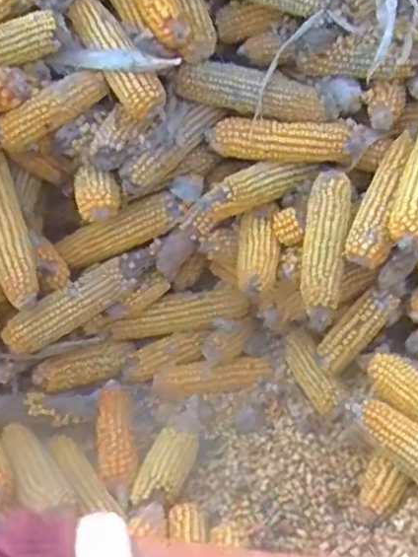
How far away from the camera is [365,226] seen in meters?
0.807

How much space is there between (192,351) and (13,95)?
38.3 centimetres

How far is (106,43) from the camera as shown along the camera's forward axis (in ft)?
2.602

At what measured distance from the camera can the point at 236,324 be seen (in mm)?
950

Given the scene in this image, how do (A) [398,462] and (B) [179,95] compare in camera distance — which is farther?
(B) [179,95]

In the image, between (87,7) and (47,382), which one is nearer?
(87,7)

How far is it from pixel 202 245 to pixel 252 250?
0.080m

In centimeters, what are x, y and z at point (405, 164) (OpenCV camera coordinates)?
(21.6, -12.6, 80.9)

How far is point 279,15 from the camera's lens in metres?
0.843

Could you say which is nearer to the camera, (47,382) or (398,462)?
(398,462)

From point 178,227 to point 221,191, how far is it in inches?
3.32

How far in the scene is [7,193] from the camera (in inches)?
33.73

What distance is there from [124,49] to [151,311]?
0.329m

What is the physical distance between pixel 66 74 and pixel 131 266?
0.775 ft

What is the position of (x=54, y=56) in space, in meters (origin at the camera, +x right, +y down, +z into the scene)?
(-0.174, -0.250, 0.819)

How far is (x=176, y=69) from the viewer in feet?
2.720

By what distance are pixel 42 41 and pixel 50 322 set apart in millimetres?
324

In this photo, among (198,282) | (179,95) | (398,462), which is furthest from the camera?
(198,282)

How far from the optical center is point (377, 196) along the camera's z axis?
2.663 ft

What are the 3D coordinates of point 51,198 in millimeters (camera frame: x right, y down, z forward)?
(-225, -115, 1051)

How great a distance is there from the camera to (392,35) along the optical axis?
0.794 m

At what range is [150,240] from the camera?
895mm

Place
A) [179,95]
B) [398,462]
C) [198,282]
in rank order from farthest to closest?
[198,282] → [179,95] → [398,462]
